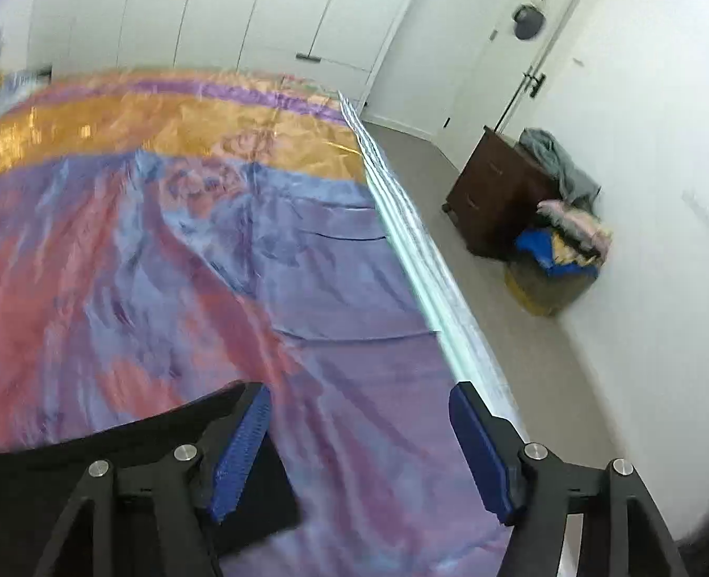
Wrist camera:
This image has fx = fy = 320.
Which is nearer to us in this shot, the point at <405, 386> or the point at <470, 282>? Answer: the point at <405, 386>
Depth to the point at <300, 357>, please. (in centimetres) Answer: 29.4 cm
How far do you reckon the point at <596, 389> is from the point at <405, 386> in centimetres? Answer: 144.7 cm
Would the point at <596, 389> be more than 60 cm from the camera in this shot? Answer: yes
